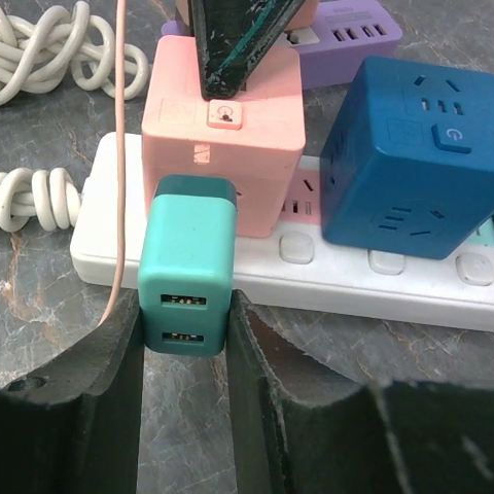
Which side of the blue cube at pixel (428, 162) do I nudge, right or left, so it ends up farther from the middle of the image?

left

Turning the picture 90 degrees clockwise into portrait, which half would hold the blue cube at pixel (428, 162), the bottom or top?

bottom

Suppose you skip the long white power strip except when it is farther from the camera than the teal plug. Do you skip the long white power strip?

no

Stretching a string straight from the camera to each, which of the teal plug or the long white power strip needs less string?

the teal plug

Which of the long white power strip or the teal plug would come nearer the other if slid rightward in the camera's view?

the teal plug

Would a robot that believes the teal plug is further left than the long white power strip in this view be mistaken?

no

